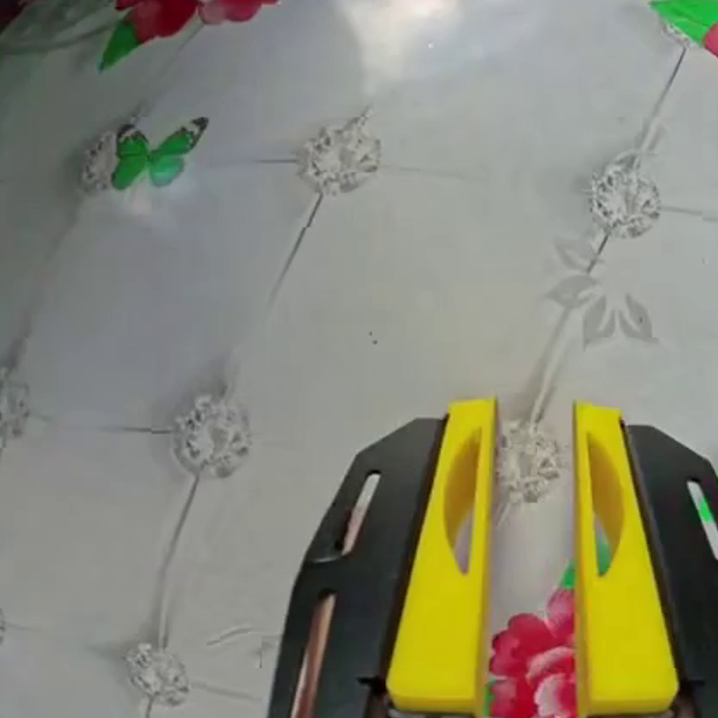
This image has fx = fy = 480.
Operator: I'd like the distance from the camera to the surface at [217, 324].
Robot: 0.212 m
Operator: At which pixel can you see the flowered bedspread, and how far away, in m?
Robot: [400, 255], 0.199 m
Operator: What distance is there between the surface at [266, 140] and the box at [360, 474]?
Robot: I can't tell, because I don't see any box.
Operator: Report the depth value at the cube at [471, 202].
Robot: I'd need a view that shows the cube, and this one doesn't.
